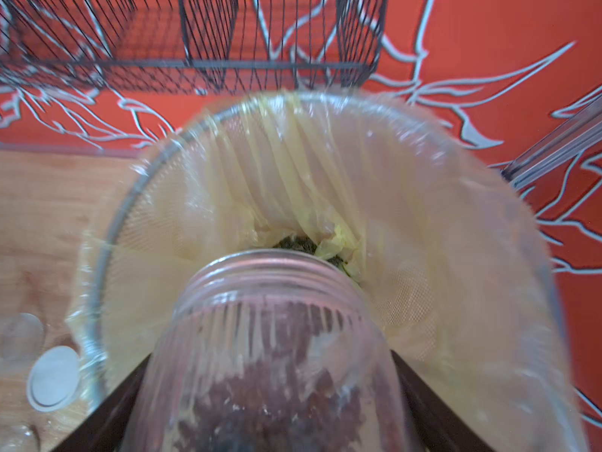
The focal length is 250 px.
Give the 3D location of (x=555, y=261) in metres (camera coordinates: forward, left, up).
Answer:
(0.478, -0.422, -0.055)

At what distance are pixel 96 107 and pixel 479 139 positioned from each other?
683 mm

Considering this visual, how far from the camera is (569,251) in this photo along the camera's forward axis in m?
0.46

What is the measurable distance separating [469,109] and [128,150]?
631 mm

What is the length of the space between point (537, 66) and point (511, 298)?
37.4 centimetres

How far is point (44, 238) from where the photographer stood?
42.3 centimetres

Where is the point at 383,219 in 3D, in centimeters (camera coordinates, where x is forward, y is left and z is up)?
(25.3, -7.8, 0.7)

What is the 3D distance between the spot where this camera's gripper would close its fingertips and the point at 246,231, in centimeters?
21.4

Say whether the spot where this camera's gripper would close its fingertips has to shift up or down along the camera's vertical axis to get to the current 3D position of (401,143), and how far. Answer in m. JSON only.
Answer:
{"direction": "up", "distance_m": 0.099}

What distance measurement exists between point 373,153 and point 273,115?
8.1 centimetres

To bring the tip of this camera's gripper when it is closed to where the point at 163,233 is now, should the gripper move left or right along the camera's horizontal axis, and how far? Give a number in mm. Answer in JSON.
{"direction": "left", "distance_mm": 97}

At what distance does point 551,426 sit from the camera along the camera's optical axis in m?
0.11

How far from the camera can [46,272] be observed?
40.3cm

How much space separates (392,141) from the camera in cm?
17.7

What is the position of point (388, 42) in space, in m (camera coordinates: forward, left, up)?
(0.318, -0.104, 0.209)

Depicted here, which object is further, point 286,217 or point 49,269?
point 49,269

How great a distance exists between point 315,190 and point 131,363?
19.2 cm

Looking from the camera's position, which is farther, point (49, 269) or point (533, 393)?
point (49, 269)

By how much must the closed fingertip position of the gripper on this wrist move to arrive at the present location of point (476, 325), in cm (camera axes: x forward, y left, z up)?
(3.9, -9.5, 0.4)

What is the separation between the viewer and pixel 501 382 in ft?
0.40

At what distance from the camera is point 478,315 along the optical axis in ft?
0.44

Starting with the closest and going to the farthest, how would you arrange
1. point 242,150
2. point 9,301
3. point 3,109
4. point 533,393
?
point 533,393 < point 242,150 < point 9,301 < point 3,109

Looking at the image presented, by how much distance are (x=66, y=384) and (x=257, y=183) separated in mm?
407

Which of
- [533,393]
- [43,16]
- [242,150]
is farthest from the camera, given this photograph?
[43,16]

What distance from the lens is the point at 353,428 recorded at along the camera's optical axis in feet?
0.21

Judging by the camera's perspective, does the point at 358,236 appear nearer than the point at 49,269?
Yes

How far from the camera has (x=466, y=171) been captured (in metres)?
0.15
